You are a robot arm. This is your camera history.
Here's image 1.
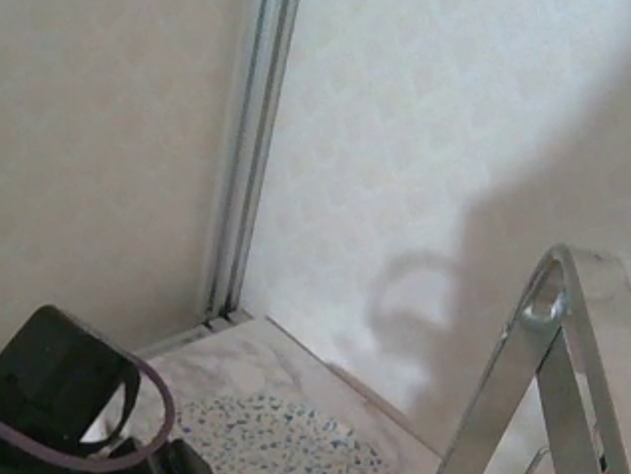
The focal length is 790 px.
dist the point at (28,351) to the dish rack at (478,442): 0.245 m
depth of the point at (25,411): 0.404 m
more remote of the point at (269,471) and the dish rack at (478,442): the point at (269,471)
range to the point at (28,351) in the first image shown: 0.420 m
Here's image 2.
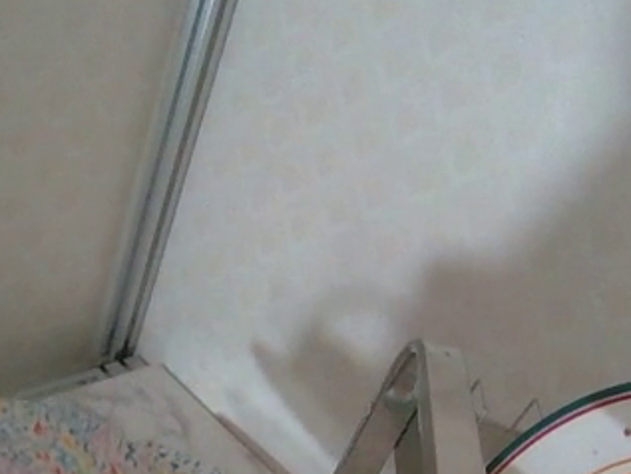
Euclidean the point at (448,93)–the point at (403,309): 0.189 m
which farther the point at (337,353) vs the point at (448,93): the point at (337,353)
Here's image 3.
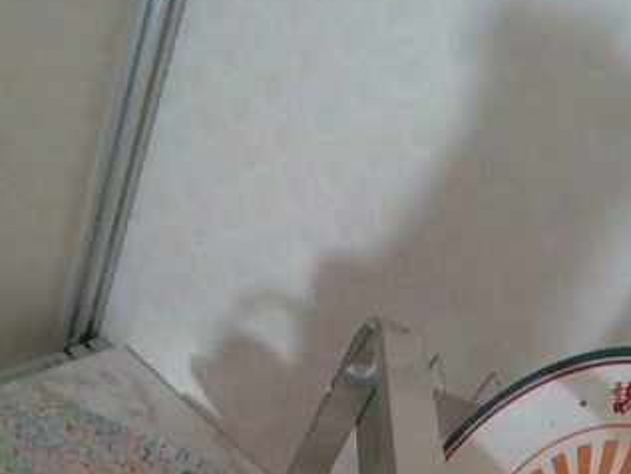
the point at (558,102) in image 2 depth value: 0.595 m
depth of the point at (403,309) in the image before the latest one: 0.706 m
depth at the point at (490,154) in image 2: 0.634 m
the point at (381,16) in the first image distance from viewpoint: 0.718 m
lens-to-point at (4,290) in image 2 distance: 0.799 m
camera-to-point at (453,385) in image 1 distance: 0.750 m
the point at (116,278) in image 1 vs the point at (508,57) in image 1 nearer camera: the point at (508,57) in image 1
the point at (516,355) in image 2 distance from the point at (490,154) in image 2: 0.162 m
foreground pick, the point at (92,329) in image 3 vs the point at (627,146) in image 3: the point at (627,146) in image 3
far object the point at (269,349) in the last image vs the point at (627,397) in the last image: the point at (269,349) in the last image
